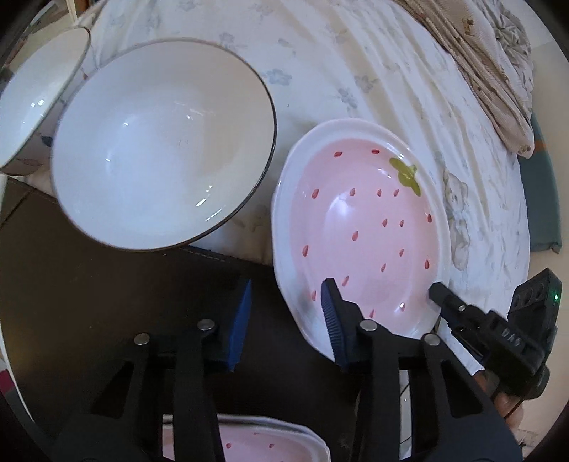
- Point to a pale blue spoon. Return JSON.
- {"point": null}
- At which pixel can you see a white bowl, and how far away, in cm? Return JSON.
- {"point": [164, 146], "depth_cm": 12}
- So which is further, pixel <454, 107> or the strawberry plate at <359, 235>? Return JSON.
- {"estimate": "pixel <454, 107>"}
